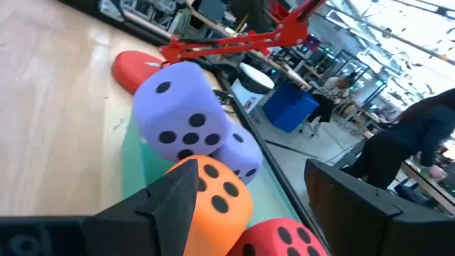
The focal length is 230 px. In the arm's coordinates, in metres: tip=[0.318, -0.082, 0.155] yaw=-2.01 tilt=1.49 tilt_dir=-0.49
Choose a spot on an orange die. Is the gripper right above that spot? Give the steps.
Orange die: at (223, 210)
Where the gripper would land: below the image
Gap right in the image ≈ 0.027 m
Gap up in the image ≈ 0.047 m
Image right, in the arm's axes = (cos(yaw), sin(yaw)) = (cos(-2.01), sin(-2.01)) = (-0.425, -0.905)
Image up, in the arm's axes = (-sin(yaw), cos(yaw)) = (0.905, -0.425)
Move = gap right * image right + gap up * image up = 0.027 * (-0.425, -0.905) + 0.047 * (0.905, -0.425) = (0.031, -0.044) m
Goal = tip + move = (0.318, -0.082) + (0.031, -0.044) = (0.349, -0.126) m
Length of the move = sqrt(0.031^2 + (-0.044)^2) = 0.054 m
Lined up (within 0.02 m)? 0.054 >= 0.02, so no
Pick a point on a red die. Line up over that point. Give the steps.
Red die: at (277, 237)
Where the gripper would land: below the image
Gap right in the image ≈ 0.082 m
Gap up in the image ≈ 0.045 m
Image right, in the arm's axes = (cos(yaw), sin(yaw)) = (cos(-2.01), sin(-2.01)) = (-0.425, -0.905)
Image up, in the arm's axes = (-sin(yaw), cos(yaw)) = (0.905, -0.425)
Move = gap right * image right + gap up * image up = 0.082 * (-0.425, -0.905) + 0.045 * (0.905, -0.425) = (0.006, -0.093) m
Goal = tip + move = (0.318, -0.082) + (0.006, -0.093) = (0.324, -0.175) m
Length of the move = sqrt(0.006^2 + (-0.093)^2) = 0.093 m
Lined up already (within 0.02 m)? 0.093 >= 0.02, so no
